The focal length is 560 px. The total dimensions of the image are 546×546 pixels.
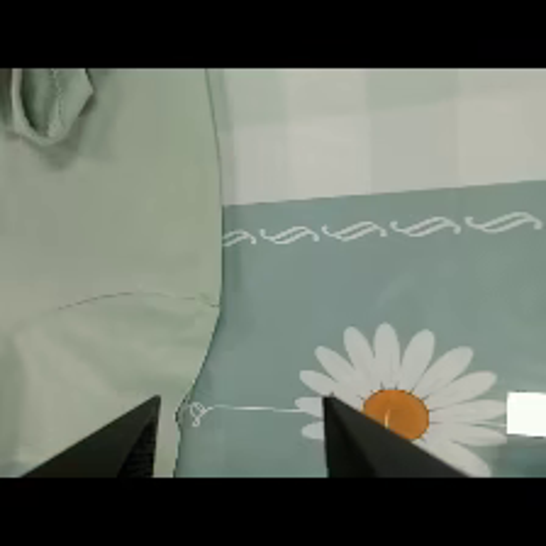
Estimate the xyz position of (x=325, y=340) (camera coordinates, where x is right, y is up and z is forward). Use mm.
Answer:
(55, -23, 346)

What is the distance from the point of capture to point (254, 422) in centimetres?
38.7

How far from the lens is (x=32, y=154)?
0.357m

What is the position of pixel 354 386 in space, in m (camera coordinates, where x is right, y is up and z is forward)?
(0.074, -0.052, 0.351)

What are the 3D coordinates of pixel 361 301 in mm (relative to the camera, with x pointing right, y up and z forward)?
(73, 1, 328)

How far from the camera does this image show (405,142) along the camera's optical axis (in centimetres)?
28.6

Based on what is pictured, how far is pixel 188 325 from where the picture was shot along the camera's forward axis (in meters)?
0.373

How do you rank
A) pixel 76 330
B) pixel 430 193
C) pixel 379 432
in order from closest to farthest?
pixel 379 432, pixel 430 193, pixel 76 330

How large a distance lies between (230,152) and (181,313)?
0.112 meters

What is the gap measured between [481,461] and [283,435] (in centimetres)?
12.4

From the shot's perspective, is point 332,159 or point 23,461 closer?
point 332,159

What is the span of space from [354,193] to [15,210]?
22.7 centimetres

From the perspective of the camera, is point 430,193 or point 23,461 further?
point 23,461

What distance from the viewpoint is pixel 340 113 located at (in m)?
0.290

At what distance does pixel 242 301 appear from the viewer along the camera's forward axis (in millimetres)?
354

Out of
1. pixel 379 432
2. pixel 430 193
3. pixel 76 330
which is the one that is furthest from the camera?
pixel 76 330

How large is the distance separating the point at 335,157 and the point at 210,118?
2.86 inches

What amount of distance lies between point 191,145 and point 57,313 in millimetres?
165

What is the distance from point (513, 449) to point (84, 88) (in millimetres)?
328

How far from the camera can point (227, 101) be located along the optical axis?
11.99 inches

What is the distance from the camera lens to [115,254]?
36.9 cm

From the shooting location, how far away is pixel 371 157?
294 millimetres

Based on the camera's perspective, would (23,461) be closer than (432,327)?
No
